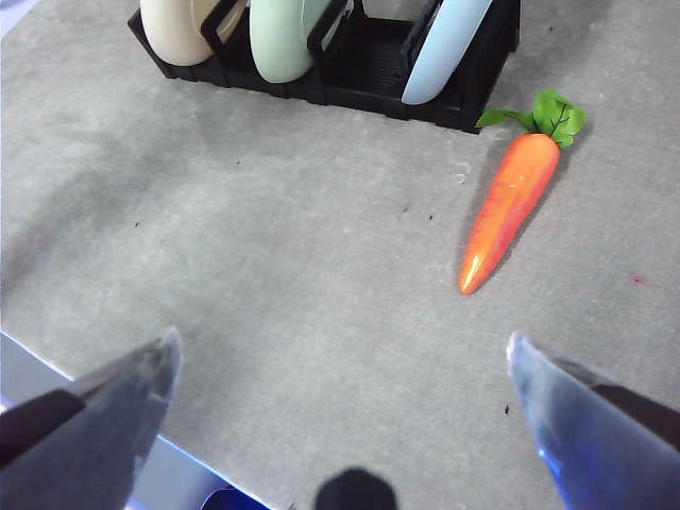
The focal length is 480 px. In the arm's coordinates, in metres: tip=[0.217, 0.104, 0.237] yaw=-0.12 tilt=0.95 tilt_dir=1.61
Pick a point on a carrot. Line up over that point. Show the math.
Carrot: at (510, 207)
Spot straight below the gripper: (416, 469)
Offset right in the picture ≈ 0.087 m
Offset up in the picture ≈ 0.176 m
Picture right, in the arm's axes = (cos(yaw), sin(yaw)) = (cos(-0.12), sin(-0.12)) = (0.993, -0.120)
Picture up, in the arm's axes = (-sin(yaw), cos(yaw)) = (0.120, 0.993)
Move = offset right * picture right + offset up * picture up = 0.087 * (0.993, -0.120) + 0.176 * (0.120, 0.993) = (0.108, 0.164) m
Goal = tip + move = (0.217, 0.104) + (0.108, 0.164) = (0.325, 0.268) m
Length of the move = sqrt(0.108^2 + 0.164^2) = 0.196 m
Lined up to begin with (within 0.02 m)? 0.196 >= 0.02, so no
